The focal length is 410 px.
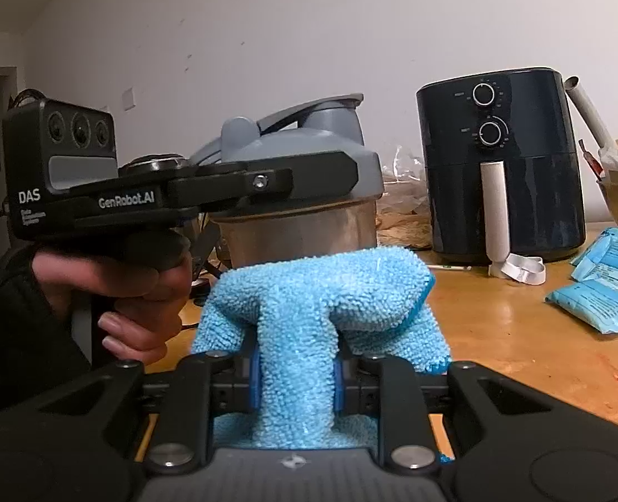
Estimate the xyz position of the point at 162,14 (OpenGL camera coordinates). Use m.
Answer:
(-0.593, 0.967, -1.412)

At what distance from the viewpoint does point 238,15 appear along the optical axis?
123.2cm

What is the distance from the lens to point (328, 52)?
3.627 ft

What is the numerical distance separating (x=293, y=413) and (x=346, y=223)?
4.58 inches

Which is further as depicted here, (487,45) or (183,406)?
(487,45)

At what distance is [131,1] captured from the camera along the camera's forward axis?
149.4cm

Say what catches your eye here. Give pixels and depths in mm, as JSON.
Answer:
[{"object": "blue cloth", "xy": [315, 301], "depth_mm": 104}, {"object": "upright container", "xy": [305, 222], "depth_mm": 196}]

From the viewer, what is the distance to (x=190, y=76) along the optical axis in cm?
140.2

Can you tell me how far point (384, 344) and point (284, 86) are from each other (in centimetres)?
122.3

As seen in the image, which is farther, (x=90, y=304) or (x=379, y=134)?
(x=379, y=134)

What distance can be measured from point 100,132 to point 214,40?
1278mm

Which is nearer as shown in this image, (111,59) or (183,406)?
(183,406)

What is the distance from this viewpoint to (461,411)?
78 mm

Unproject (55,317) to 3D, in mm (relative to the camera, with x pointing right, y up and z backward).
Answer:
(-157, -43, -221)

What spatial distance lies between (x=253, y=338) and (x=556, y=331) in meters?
0.340

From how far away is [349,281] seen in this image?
10.7 cm

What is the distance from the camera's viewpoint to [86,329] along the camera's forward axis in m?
0.225

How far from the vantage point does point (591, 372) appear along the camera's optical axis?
25.5cm
